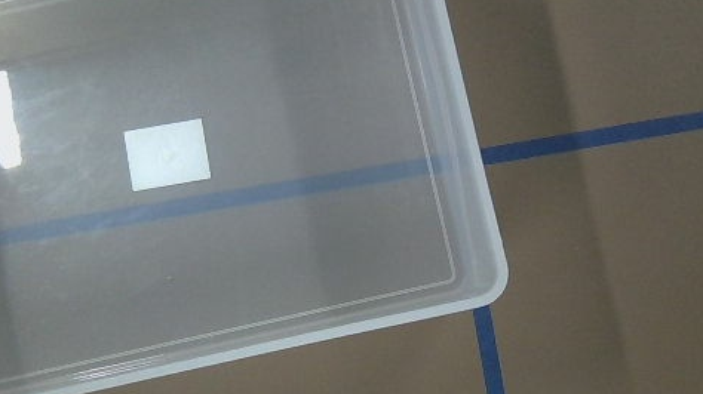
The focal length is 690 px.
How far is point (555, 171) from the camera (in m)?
0.39
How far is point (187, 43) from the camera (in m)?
0.39
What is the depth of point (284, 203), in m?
0.39
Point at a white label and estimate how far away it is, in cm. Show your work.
Position in the image: (168, 153)
Opposite edges: (128, 161), (206, 148)
Apparent size = √((206 - 128)² + (161 - 148)²) = 79 px
True size ≈ 4.4 cm
Depth = focal length · true size / apparent size = 690 · 4.4 / 79 = 38.4 cm
